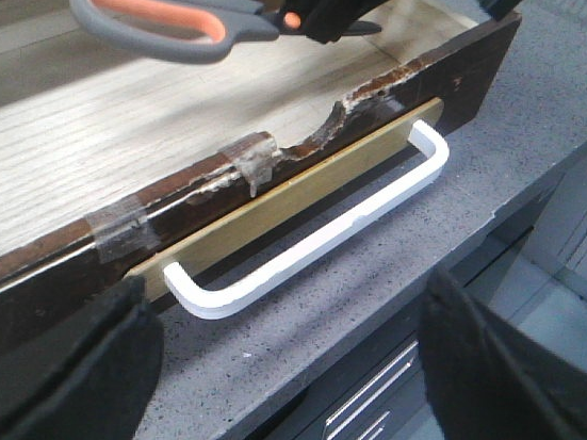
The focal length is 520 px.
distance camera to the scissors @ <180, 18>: 0.23 m
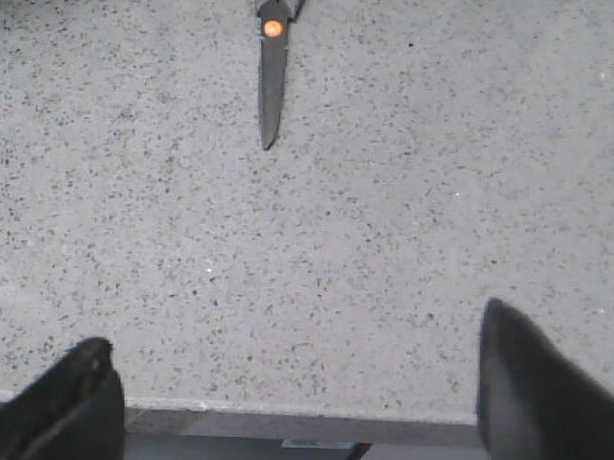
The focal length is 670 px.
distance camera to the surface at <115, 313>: 0.28 m
